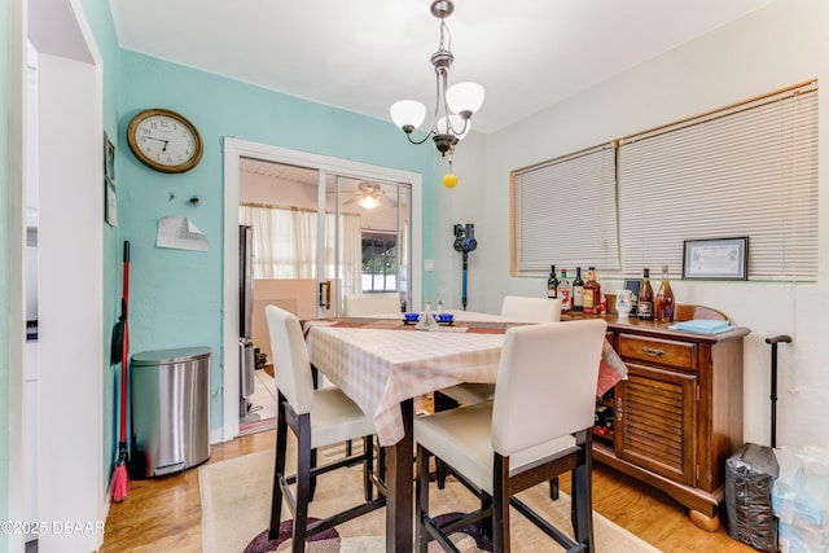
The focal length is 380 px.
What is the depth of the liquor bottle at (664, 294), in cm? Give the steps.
Opposite edges: (665, 265), (665, 323)
True span ≈ 34.8 cm
Apparent span = 323 - 265 = 58 px
Depth = focal length · true span / apparent span = 380 · 34.8 / 58 = 228.0 cm
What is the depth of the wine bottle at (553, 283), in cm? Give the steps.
Opposite edges: (552, 264), (552, 298)
True span ≈ 27.6 cm
Apparent span = 298 - 264 = 34 px
Depth = focal length · true span / apparent span = 380 · 27.6 / 34 = 308.5 cm
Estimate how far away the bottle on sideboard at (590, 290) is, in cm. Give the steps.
Opposite edges: (591, 267), (591, 314)
True span ≈ 33.5 cm
Apparent span = 314 - 267 = 47 px
Depth = focal length · true span / apparent span = 380 · 33.5 / 47 = 270.9 cm
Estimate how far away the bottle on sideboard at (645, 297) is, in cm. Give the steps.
Opposite edges: (645, 268), (645, 319)
True span ≈ 32.0 cm
Apparent span = 319 - 268 = 51 px
Depth = focal length · true span / apparent span = 380 · 32.0 / 51 = 238.4 cm
